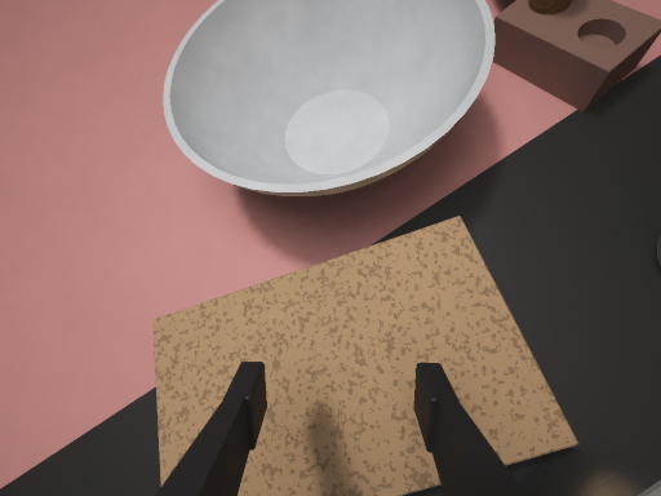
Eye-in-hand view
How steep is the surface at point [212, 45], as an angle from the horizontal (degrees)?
61°

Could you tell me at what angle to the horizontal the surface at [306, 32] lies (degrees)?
51°

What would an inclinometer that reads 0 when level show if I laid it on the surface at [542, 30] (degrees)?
1°

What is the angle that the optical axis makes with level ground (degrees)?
65°

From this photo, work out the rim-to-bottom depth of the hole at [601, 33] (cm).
1 centimetre

